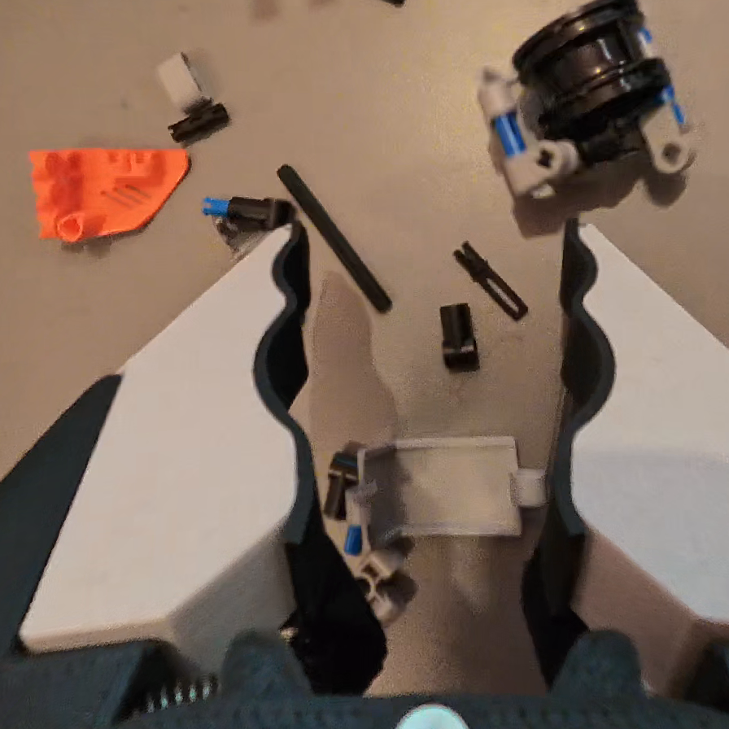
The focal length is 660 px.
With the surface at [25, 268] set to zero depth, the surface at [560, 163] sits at -62 mm.
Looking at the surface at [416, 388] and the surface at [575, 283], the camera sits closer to the surface at [575, 283].
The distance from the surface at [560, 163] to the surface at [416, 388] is 67 mm.
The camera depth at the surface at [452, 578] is 172 mm.
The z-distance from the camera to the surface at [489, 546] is 169 mm.
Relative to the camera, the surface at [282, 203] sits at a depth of 171 mm.
